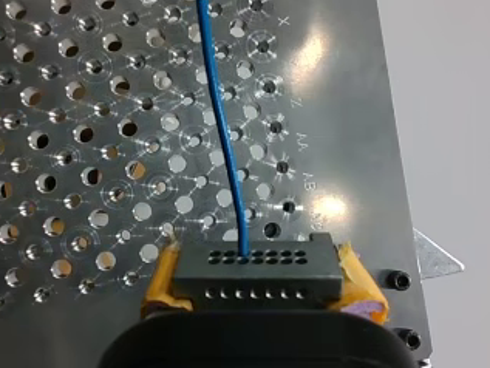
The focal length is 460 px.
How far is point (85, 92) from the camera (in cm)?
21.7
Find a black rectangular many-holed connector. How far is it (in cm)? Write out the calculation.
Pixel: (288, 277)
Edges: (175, 271), (340, 271)
Apparent size = 340 - 175 = 165 px
Actual size: about 4.1 cm
Distance from the camera = focal length * actual size / apparent size = 460 * 4.1 / 165 = 11.4 cm
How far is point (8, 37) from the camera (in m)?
0.212
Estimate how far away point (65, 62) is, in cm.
21.6
